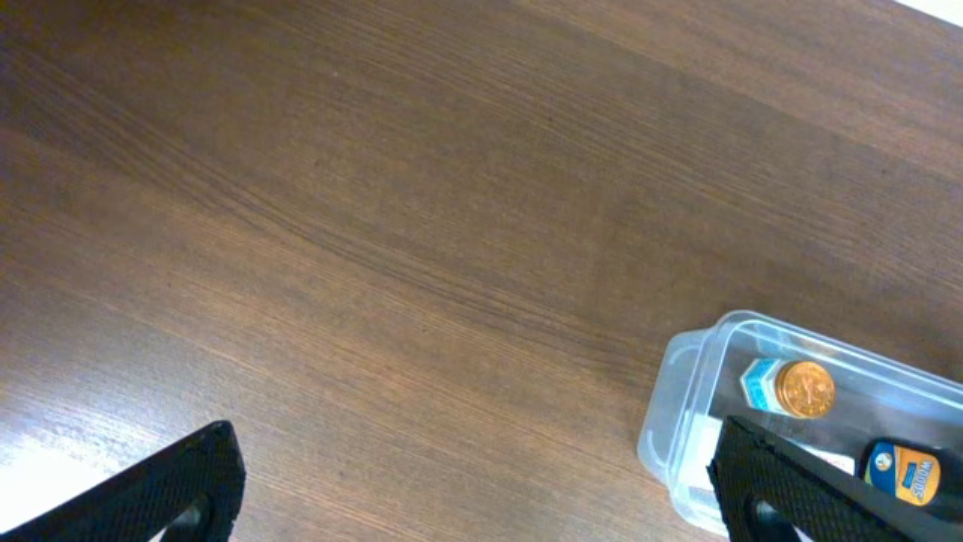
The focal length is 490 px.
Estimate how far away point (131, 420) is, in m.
0.371
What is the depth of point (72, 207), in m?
0.391
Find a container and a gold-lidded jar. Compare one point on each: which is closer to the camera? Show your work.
Container: pixel (900, 404), depth ≈ 39.6 cm
Gold-lidded jar: pixel (804, 378), depth ≈ 34.0 cm
Comparison: 34.0 < 39.6
Closer: gold-lidded jar
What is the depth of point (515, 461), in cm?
38.0
